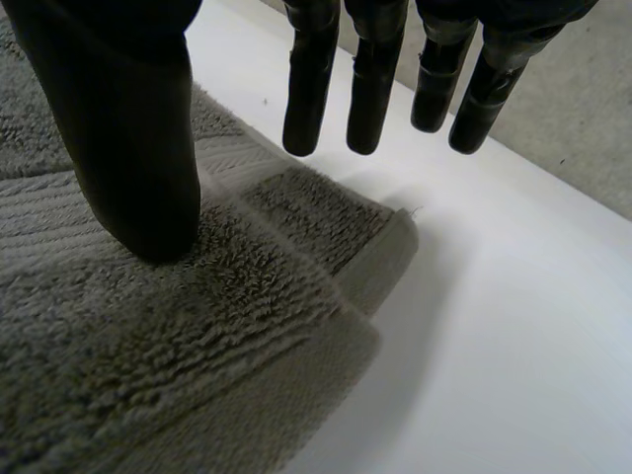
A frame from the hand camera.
Q: Let me know the depth of the point at (534, 99). Measure in m.
A: 0.45 meters
Q: Depth reading at the point at (546, 102)? Measure in m.
A: 0.44 meters
Q: Compute the norm of the vector from the point at (585, 125) to the point at (571, 158). Measure in m.
A: 0.04 meters
Q: does the point at (585, 125) sit closer to the lens than the point at (523, 204) does
A: no
Q: How far from the camera would you say the point at (349, 65) is? Measure in m.
A: 0.49 meters
Q: Along the viewing direction, how far away is the point at (614, 44)? Measure in m.
A: 0.40 meters
Q: distance the point at (534, 99) and the point at (614, 44)
Measure in m.
A: 0.08 meters
Q: What's the depth to the point at (571, 158)? Measure in m.
A: 0.44 meters
